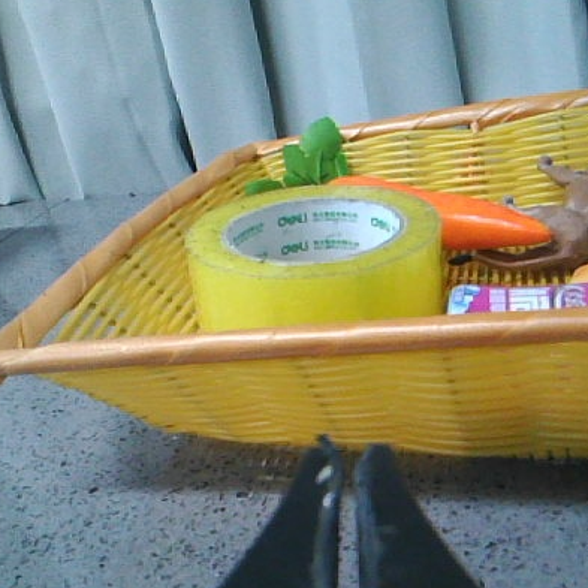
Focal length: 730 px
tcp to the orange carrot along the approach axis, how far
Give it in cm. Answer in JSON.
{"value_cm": 24.9}
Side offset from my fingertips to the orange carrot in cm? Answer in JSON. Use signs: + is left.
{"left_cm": -6.9}
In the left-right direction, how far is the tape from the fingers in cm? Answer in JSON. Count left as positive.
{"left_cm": 0.8}
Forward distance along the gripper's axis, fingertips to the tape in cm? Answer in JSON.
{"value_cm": 16.5}
